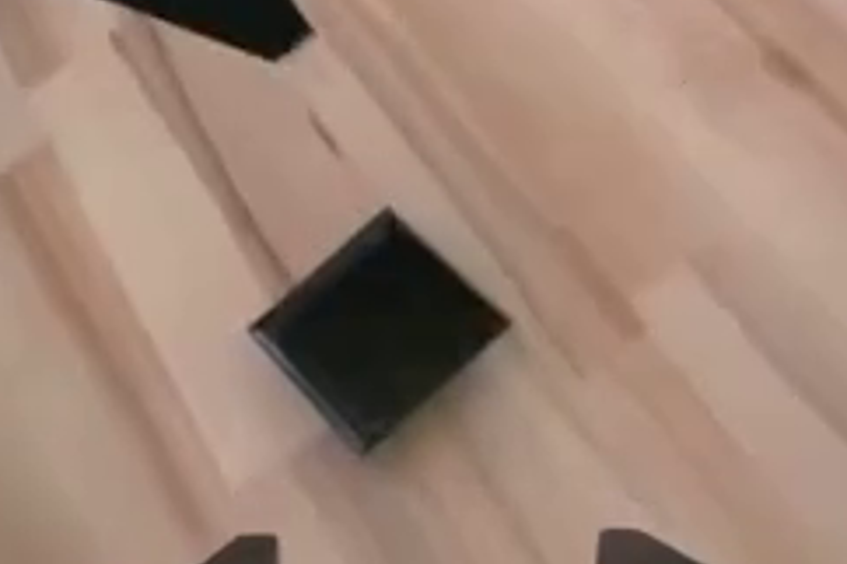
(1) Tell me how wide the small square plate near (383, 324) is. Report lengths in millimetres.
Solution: about 62 millimetres
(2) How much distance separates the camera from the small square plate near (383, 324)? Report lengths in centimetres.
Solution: about 36.2 centimetres
